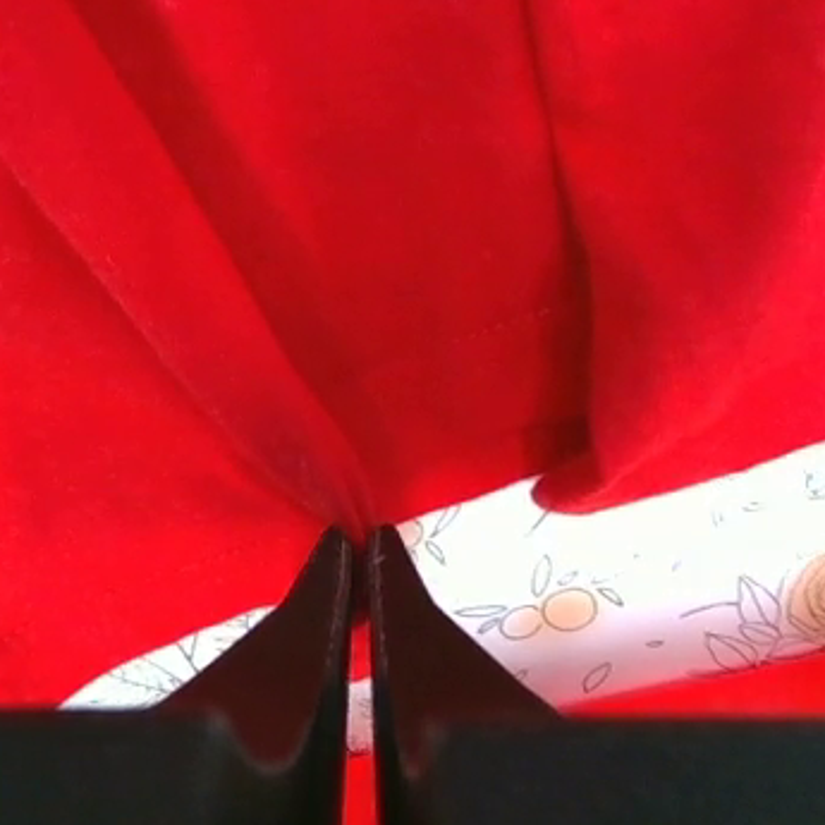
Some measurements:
Along the gripper's pointing direction, would the red cloth near x=113, y=206 lie beyond a 4.5 centimetres advance? Yes or no?
No
Is the red cloth near x=113, y=206 on the gripper's right or left side? Use a full sentence.
In this image, the red cloth near x=113, y=206 sits on the gripper's left.
